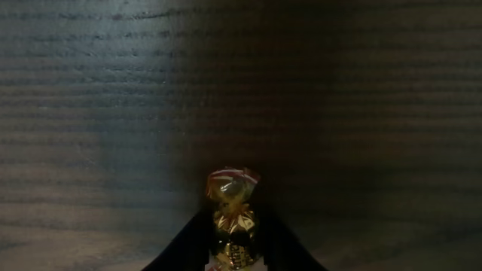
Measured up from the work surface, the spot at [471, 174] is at 0 cm.
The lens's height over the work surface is 7 cm.
